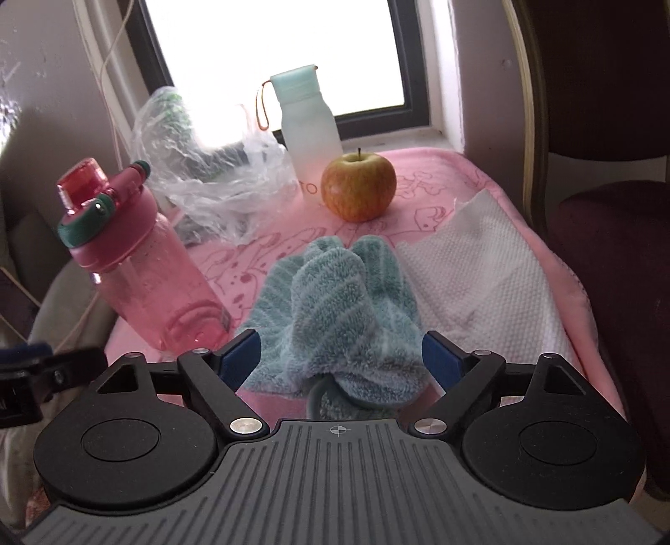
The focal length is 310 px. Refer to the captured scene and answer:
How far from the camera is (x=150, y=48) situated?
380 mm

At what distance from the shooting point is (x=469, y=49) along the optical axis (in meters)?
0.323

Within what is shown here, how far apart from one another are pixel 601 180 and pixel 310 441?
47.9 cm

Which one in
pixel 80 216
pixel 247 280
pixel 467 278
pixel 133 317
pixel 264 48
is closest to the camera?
pixel 80 216

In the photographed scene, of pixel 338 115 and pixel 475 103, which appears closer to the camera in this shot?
pixel 475 103

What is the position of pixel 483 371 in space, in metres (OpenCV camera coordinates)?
(0.040, 0.030, 0.079)

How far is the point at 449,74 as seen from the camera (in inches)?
15.07

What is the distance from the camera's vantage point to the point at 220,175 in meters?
0.335

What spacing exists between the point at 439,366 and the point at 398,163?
1.178 feet

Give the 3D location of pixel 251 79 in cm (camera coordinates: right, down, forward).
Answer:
(-15.9, -32.5, 47.2)

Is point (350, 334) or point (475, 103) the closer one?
point (350, 334)

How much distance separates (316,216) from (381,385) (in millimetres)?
259

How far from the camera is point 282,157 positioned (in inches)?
13.89

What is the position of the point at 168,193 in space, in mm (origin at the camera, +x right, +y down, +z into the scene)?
(-194, -78, 309)

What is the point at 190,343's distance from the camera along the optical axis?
208 millimetres

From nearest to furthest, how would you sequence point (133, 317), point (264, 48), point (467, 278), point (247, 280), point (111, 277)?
1. point (111, 277)
2. point (133, 317)
3. point (467, 278)
4. point (247, 280)
5. point (264, 48)

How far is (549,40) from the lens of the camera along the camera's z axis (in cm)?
23.3

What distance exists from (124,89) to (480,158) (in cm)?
58.9

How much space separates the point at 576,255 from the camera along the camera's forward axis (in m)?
0.259

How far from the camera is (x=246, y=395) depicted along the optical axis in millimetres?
206

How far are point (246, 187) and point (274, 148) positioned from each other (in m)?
0.063

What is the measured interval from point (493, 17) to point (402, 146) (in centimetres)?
26.6

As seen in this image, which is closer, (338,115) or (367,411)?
(367,411)
